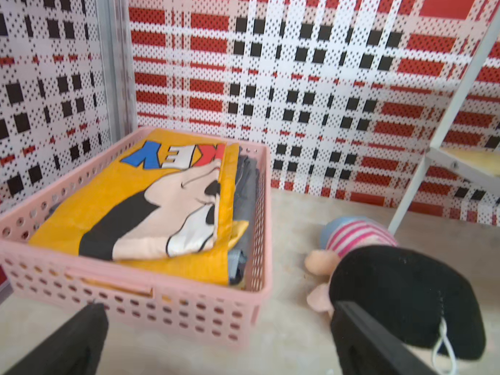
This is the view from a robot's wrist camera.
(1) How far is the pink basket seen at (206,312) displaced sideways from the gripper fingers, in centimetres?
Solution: left by 1.0 cm
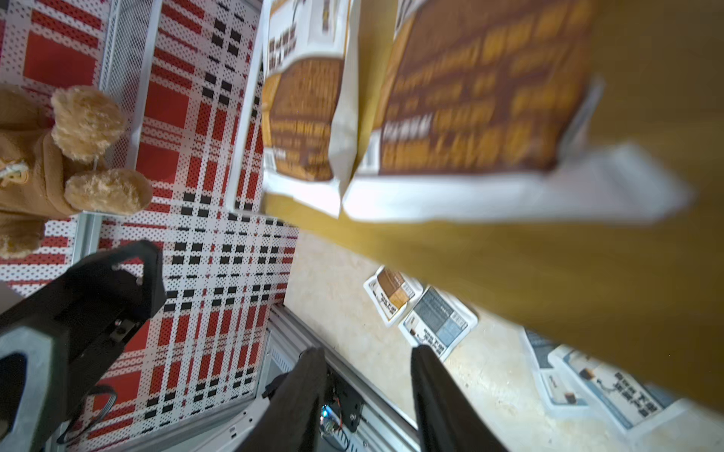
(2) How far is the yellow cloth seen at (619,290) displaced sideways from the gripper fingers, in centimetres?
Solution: right by 6.4 cm
